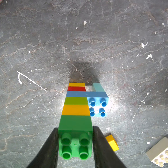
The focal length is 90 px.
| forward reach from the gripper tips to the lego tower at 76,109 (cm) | 1.9 |
